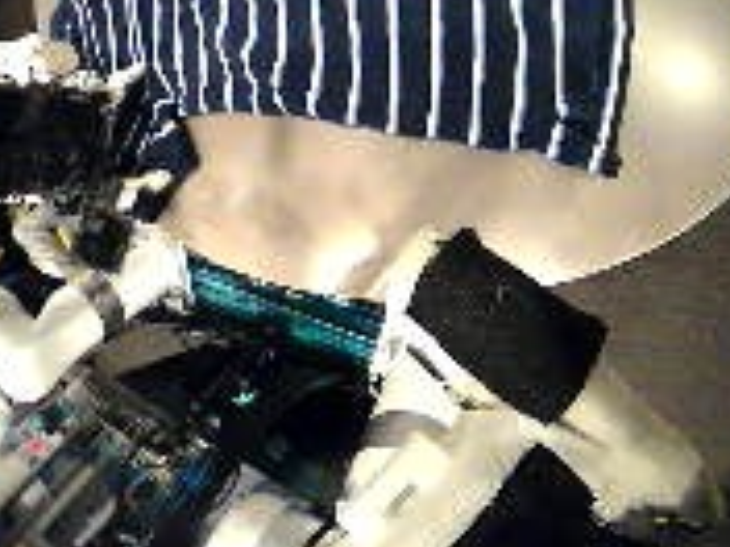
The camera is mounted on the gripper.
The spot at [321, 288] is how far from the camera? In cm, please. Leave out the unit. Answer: 32.0
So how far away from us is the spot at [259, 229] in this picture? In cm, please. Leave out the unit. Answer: 31.2
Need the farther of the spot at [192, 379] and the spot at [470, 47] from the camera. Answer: spot at [192, 379]
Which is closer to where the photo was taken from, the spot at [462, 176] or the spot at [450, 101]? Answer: spot at [450, 101]
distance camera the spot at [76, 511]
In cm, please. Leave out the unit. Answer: 263.3
